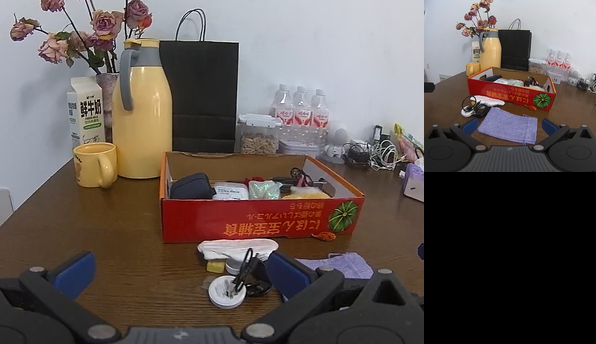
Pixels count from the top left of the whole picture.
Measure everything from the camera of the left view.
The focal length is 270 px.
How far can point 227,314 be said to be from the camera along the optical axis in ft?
0.849

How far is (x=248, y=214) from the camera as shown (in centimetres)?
36.8

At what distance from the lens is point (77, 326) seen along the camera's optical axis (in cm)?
5.5

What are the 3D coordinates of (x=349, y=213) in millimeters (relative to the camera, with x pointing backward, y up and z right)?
(-400, -64, 227)

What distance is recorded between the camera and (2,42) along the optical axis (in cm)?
63.9

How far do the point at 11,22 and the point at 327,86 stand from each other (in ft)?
3.564

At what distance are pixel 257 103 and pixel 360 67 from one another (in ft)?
1.361

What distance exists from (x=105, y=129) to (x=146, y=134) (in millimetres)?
169

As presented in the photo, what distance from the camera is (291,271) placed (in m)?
0.113

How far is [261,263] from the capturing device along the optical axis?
0.318 metres

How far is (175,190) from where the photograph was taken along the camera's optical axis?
465mm

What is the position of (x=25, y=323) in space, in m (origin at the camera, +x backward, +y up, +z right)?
(-0.049, -0.039, -0.047)

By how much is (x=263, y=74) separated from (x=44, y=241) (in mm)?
732

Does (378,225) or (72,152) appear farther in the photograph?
(72,152)

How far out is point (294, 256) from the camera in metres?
0.361

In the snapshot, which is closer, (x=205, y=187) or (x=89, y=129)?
(x=205, y=187)

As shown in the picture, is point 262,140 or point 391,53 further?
point 391,53

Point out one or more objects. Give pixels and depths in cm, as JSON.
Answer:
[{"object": "dark navy pouch", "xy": [191, 187], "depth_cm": 44.3}]
